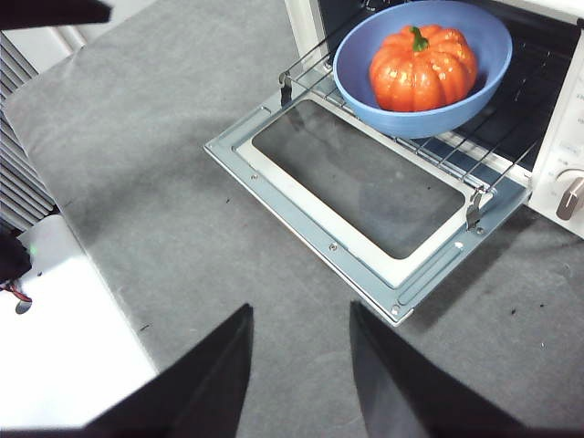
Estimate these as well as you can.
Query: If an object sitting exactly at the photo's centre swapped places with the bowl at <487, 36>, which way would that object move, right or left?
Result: Right.
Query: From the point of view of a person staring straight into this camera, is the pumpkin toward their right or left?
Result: Left.
